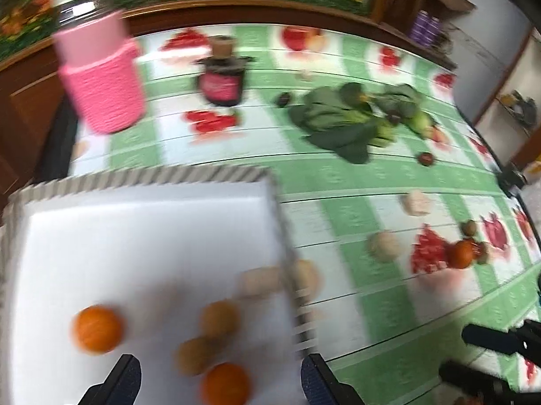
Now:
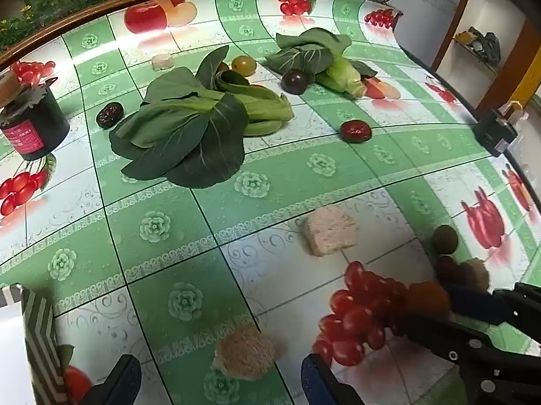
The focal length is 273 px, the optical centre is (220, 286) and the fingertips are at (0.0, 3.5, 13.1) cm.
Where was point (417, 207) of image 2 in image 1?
[455, 209]
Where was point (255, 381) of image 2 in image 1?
[386, 266]
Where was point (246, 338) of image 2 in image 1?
[382, 242]
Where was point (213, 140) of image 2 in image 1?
[360, 140]
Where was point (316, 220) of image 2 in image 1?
[413, 194]
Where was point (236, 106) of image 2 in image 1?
[374, 126]
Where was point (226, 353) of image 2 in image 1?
[373, 247]
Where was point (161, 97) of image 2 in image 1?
[331, 104]
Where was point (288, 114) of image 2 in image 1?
[393, 139]
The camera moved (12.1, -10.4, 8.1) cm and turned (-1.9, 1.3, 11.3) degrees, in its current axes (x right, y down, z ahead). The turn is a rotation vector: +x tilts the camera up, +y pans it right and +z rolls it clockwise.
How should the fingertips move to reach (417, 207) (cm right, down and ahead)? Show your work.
In image 1: (455, 209)
Lens distortion: too large to triangulate
Estimated depth ≈ 16.5 cm
Right of the camera ≈ 15.3 cm
Down from the camera ≈ -6.2 cm
Offset = (right, down, depth) − fingertips = (15.3, -6.2, 16.5) − (0.0, 3.5, 13.1) = (15.3, -9.7, 3.4) cm
Would closing now pinch that exact spot? no
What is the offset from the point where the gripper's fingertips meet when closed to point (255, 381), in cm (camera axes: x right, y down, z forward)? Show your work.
In image 1: (386, 266)
Lens distortion: too large to triangulate
Estimated depth ≈ 13.5 cm
Right of the camera ≈ 1.8 cm
Down from the camera ≈ 5.0 cm
Offset = (right, down, depth) − fingertips = (1.8, 5.0, 13.5) − (0.0, 3.5, 13.1) = (1.8, 1.5, 0.4) cm
Would closing now pinch that exact spot? maybe
